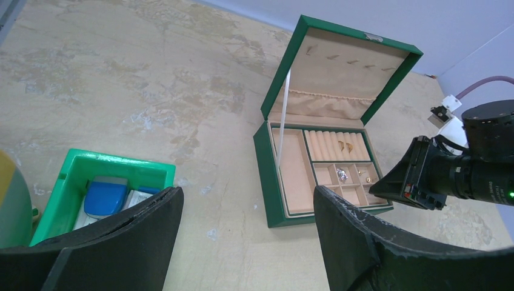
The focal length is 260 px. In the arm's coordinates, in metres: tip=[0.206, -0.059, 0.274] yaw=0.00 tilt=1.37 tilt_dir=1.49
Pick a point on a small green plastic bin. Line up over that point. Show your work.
Small green plastic bin: at (86, 163)
Where the gripper would land: (185, 254)
Offset right in the image ≈ -0.137 m
Offset up in the image ≈ 0.084 m
Image right, in the arm's axes = (cos(yaw), sin(yaw)) = (cos(0.00), sin(0.00)) = (1.000, 0.000)
Image up, in the arm's axes = (-sin(yaw), cos(yaw)) = (0.000, 1.000)
Move = offset right × image right + offset up × image up = -0.137 × (1.000, 0.000) + 0.084 × (0.000, 1.000) = (-0.137, 0.084) m
Goal = tip + move = (0.206, -0.059) + (-0.137, 0.084) = (0.069, 0.025) m
Length of the move = √((-0.137)² + 0.084²) = 0.161 m
Lined up before moving (within 0.02 m)? 0.161 ≥ 0.02, so no
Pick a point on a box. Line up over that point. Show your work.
Box: at (345, 66)
Where the gripper would land: (185, 254)
Offset right in the image ≈ 0.192 m
Offset up in the image ≈ 0.274 m
Image right, in the arm's axes = (cos(yaw), sin(yaw)) = (cos(0.00), sin(0.00)) = (1.000, 0.000)
Image up, in the arm's axes = (-sin(yaw), cos(yaw)) = (0.000, 1.000)
Move = offset right × image right + offset up × image up = 0.192 × (1.000, 0.000) + 0.274 × (0.000, 1.000) = (0.192, 0.274) m
Goal = tip + move = (0.206, -0.059) + (0.192, 0.274) = (0.398, 0.215) m
Length of the move = √(0.192² + 0.274²) = 0.335 m
Lined up before moving (within 0.02 m)? 0.335 ≥ 0.02, so no
